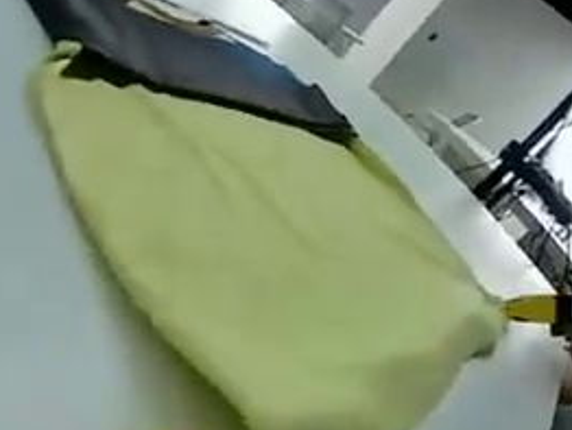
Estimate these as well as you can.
Q1. Depth to the surface at (x=431, y=86), please. (in inches) Roughly is fine. Don't use digits.
A1. One hundred ninety-one inches.

Q2. How far does the camera sit from the surface at (x=522, y=339) (inches)? Roughly is fine. Don't use digits.
A2. Sixteen inches.

Q3. Estimate depth: the surface at (x=199, y=70). (in inches) Roughly is fine. Don't use digits.
A3. Thirteen inches.

Q4. Please tell me the depth of the surface at (x=485, y=105) as seen from the camera. (in inches) Roughly is fine. Don't use digits.
A4. One hundred eighty inches.

Q5. Is the surface at (x=57, y=367) less than 6 inches from the camera? Return a boolean.
A5. True

Q6. Find the distance between the surface at (x=527, y=365) and the camera. (in inches) Roughly is fine. Don't use digits.
A6. Fourteen inches.

Q7. Work out how far the surface at (x=426, y=169) is from the camera's viewpoint. (in inches) Roughly is fine. Don't use digits.
A7. Twenty-eight inches.

Q8. How distant is the surface at (x=431, y=86) from the surface at (x=485, y=105) (inches)? Roughly is fine. Don't use digits.
A8. Twenty-six inches.

